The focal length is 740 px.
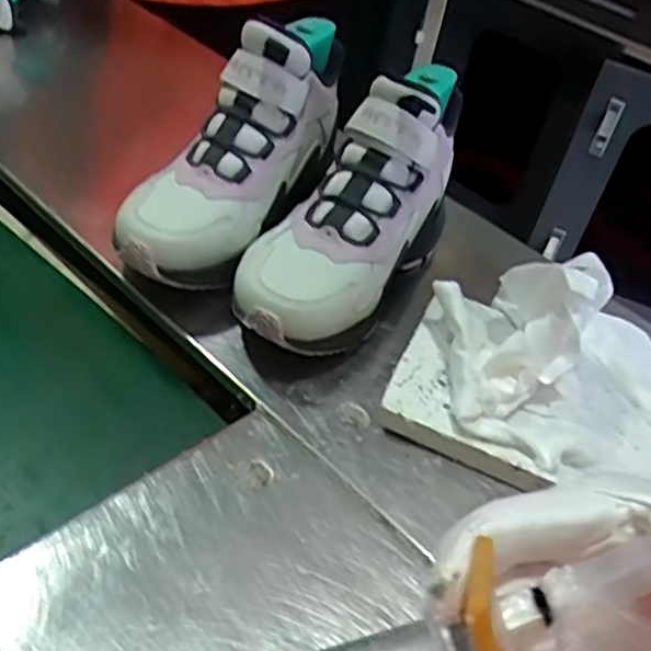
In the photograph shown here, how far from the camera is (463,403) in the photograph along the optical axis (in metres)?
0.407

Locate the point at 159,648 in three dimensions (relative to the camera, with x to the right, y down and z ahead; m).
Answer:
(-0.070, 0.135, 0.309)

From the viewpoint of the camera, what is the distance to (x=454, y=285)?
442 millimetres

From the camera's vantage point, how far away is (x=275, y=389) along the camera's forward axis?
43.0cm

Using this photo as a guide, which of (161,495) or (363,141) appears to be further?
(363,141)

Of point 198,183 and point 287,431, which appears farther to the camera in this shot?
point 198,183

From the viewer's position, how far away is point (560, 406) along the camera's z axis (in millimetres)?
426

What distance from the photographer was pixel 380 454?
40.9 centimetres

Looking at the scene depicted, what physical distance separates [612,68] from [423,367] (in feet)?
3.632

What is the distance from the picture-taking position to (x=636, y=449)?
418 millimetres

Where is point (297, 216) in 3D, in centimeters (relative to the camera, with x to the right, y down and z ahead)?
(-1.8, -6.9, 46.3)

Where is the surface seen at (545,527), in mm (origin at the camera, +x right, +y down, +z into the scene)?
(65, 60, 218)

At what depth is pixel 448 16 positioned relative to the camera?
1.655m

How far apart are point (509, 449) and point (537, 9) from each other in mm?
1363

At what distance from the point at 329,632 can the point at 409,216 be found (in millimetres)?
249

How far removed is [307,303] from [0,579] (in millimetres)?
201

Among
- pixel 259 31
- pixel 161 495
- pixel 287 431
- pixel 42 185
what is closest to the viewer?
pixel 161 495

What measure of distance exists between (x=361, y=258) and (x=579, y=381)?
0.504 feet

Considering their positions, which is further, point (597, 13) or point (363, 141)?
point (597, 13)

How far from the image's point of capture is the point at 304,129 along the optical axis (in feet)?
1.631

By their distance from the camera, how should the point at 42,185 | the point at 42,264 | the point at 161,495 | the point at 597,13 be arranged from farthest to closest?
the point at 597,13
the point at 42,185
the point at 42,264
the point at 161,495

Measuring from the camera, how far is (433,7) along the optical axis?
5.470 feet

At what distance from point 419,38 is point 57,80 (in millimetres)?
1078
